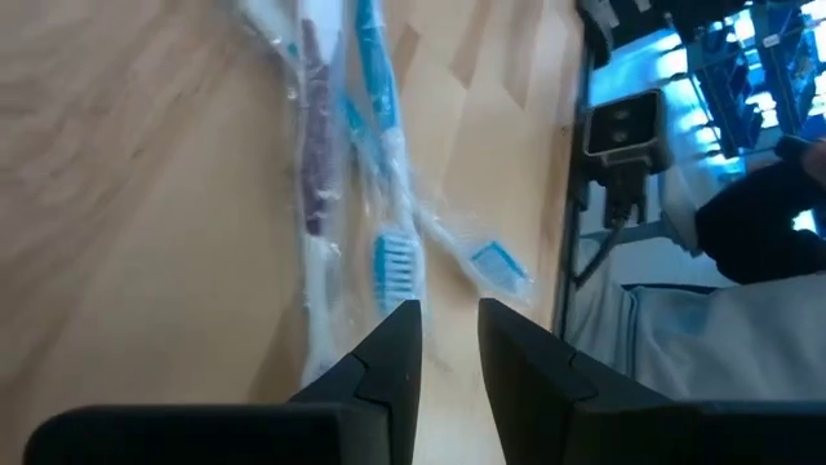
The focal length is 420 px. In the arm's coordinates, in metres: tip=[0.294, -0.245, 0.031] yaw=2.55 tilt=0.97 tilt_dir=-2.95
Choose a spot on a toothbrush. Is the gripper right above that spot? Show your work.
Toothbrush: pixel (316, 244)
Spot straight below the gripper: (361, 317)
Gap right in the picture: about -0.022 m
Gap up in the picture: about 0.019 m
Picture right, in the arm's axes = (cos(yaw), sin(yaw)) = (cos(2.55), sin(2.55)) = (-0.830, 0.558)
Picture up, in the arm's axes = (-sin(yaw), cos(yaw)) = (-0.558, -0.830)
Move = gap right * picture right + gap up * picture up = -0.022 * (-0.830, 0.558) + 0.019 * (-0.558, -0.830) = (0.008, -0.028) m
Target = tip + move = (0.294, -0.245) + (0.008, -0.028) = (0.302, -0.273) m
Distance to move = sqrt(0.008^2 + (-0.028)^2) = 0.029 m
Lined up (within 0.02 m)? 0.029 >= 0.02, so no
